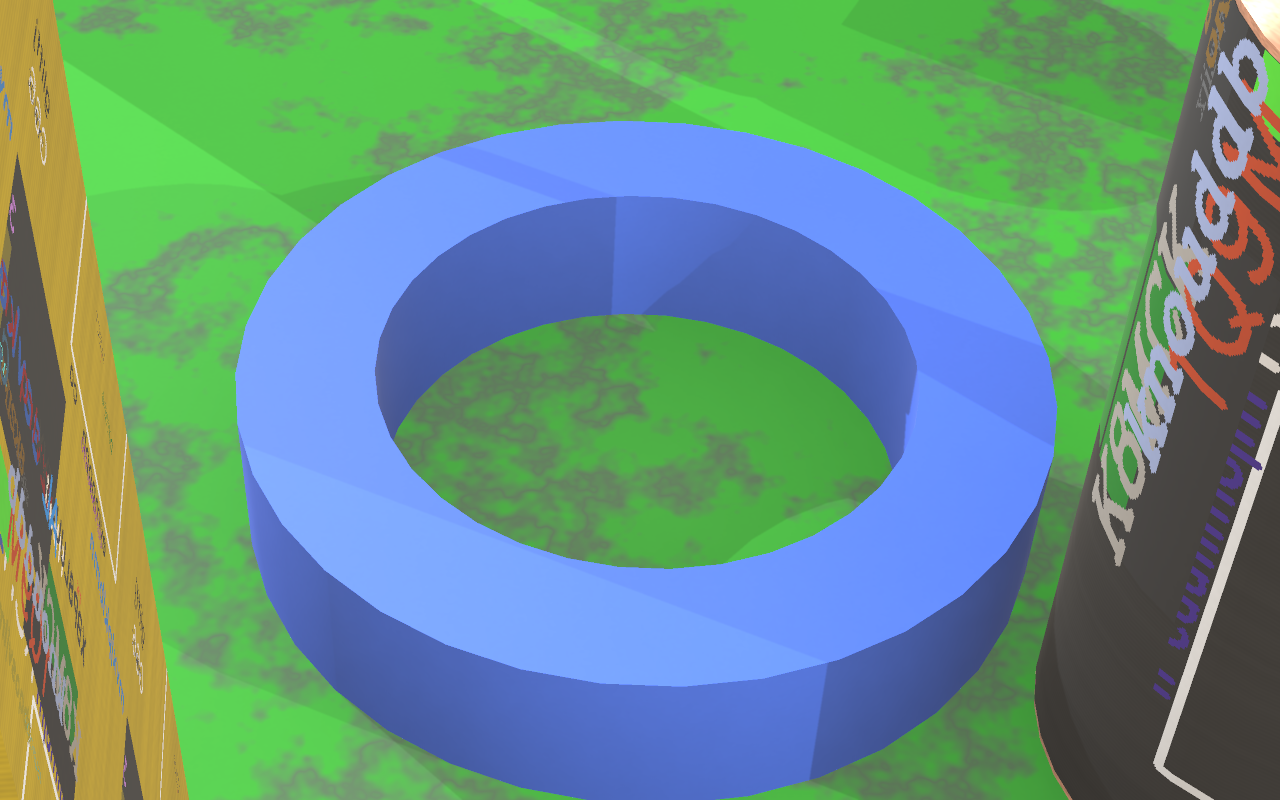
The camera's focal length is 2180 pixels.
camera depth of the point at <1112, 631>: 258 mm
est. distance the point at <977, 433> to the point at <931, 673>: 35 mm
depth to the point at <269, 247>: 358 mm
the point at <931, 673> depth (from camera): 285 mm
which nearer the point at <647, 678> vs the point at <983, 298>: the point at <647, 678>
